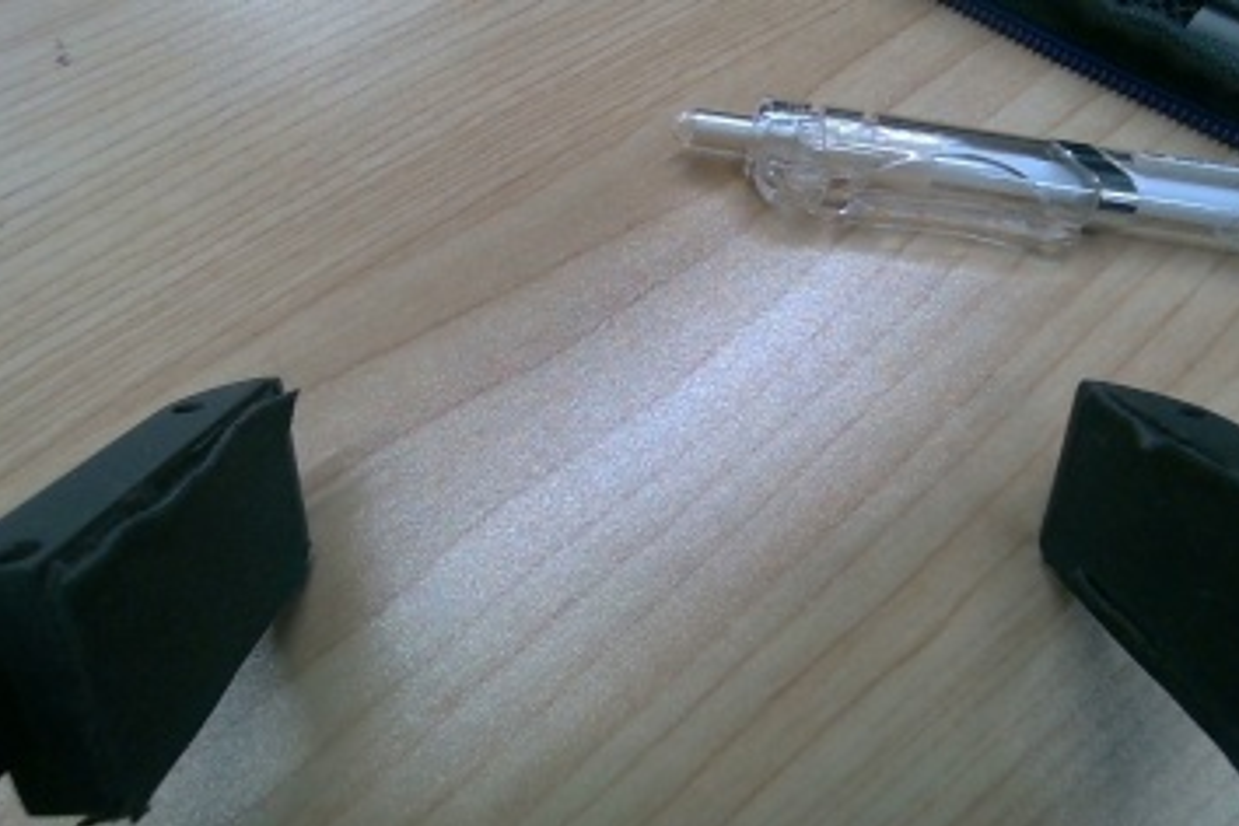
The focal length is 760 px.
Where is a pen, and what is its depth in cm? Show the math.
Location: (876, 169)
Opposite edges: (1015, 243), (1030, 142)
Span in the image = sqrt((1030 - 1015)**2 + (243 - 142)**2) = 102 px
Real span ~ 1.4 cm
Depth = focal length * real span / span in the image = 760 * 1.4 / 102 = 10.4 cm
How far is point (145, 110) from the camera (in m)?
0.124
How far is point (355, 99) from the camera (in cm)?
12.5
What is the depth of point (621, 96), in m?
0.127
